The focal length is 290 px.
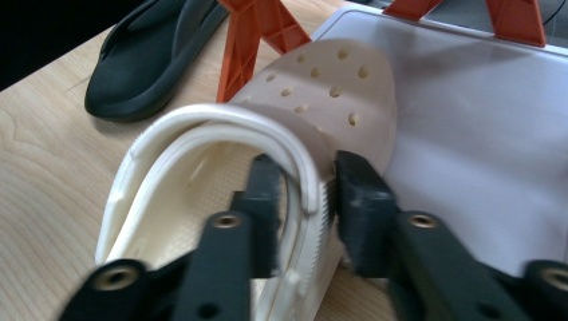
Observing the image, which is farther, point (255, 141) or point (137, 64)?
point (137, 64)

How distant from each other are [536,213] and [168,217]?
208mm

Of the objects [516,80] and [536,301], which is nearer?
[536,301]

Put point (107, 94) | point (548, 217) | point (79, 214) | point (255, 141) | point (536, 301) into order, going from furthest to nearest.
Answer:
1. point (107, 94)
2. point (79, 214)
3. point (548, 217)
4. point (255, 141)
5. point (536, 301)

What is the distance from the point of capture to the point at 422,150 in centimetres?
20.6

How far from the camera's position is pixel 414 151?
0.677ft

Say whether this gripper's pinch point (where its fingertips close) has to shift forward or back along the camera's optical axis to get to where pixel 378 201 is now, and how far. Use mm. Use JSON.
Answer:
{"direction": "back", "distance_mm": 38}

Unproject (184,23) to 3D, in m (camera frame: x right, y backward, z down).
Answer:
(-0.098, -0.285, -0.135)

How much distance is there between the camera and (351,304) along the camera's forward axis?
0.535 feet

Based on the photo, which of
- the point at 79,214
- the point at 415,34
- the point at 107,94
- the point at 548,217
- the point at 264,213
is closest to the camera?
the point at 264,213

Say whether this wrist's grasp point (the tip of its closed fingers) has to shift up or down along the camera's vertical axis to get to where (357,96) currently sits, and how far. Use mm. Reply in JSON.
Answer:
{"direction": "up", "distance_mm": 41}

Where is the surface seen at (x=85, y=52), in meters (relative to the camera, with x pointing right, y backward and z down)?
(-0.240, -0.349, -0.130)

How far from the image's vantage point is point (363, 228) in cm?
7.6

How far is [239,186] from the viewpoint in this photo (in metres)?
0.149

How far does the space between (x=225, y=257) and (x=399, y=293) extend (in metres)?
0.042

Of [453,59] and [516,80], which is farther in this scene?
[453,59]

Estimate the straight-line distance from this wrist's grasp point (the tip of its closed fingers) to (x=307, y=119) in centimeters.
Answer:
4.7

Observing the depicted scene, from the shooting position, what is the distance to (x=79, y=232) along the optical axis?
0.685ft

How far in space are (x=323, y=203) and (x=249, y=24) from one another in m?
0.169

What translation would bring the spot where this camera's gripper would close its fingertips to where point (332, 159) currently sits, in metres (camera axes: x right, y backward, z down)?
(0.010, -0.002, -0.007)

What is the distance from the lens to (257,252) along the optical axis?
0.076 m

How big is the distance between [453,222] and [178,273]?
16.6 cm

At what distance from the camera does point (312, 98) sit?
16.4 centimetres

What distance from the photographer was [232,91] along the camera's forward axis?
22.1cm

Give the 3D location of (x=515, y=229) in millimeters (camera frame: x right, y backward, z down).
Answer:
(134, -167, 40)

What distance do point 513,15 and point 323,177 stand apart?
10.68 inches
